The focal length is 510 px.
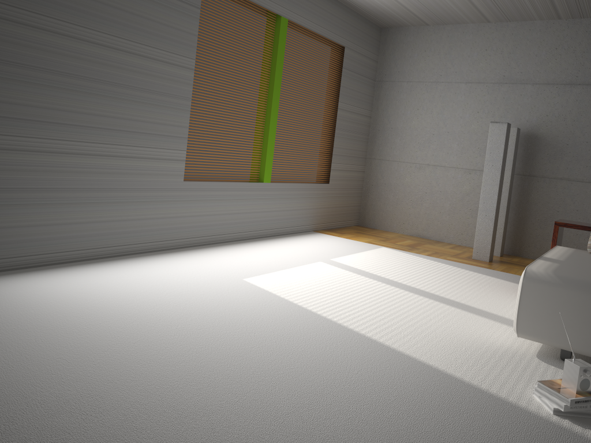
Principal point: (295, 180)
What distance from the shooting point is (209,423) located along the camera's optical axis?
196 cm

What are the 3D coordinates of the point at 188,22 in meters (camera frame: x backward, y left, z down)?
(-4.72, 0.99, -1.46)

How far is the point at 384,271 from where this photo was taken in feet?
16.4

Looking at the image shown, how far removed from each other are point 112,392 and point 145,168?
2.67 metres

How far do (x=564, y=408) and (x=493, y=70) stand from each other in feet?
18.3

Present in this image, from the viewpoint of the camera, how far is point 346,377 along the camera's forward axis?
2.50 m

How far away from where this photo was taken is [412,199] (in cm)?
768

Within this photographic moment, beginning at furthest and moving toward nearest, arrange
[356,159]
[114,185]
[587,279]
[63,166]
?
[356,159]
[114,185]
[63,166]
[587,279]

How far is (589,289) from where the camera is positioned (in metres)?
2.93

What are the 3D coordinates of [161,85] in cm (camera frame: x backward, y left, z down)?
(-456, 119, -85)

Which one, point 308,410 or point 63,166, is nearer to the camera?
point 308,410

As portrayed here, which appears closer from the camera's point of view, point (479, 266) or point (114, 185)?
point (114, 185)

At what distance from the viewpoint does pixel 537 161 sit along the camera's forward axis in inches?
265

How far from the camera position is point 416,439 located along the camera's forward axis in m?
2.01

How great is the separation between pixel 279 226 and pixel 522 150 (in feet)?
11.2

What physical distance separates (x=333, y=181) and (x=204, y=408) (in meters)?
5.42

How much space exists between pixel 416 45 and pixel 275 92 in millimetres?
2877

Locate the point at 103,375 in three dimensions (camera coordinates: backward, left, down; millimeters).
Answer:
(-2244, 844, 859)

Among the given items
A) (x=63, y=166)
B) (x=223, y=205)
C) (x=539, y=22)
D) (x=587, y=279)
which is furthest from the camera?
(x=539, y=22)

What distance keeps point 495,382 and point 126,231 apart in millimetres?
3143

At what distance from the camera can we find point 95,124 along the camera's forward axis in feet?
13.3

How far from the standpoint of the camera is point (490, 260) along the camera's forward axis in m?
6.22

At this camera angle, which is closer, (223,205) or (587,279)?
(587,279)
